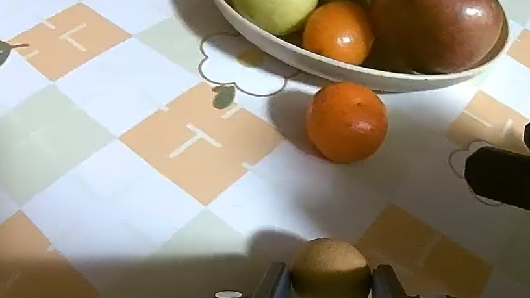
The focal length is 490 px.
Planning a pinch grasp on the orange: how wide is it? 3.7 centimetres
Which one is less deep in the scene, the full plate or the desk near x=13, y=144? The desk
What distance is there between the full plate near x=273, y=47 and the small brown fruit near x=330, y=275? 12.8 centimetres
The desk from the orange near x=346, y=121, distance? 15.4 centimetres
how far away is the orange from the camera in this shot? 20.8 centimetres
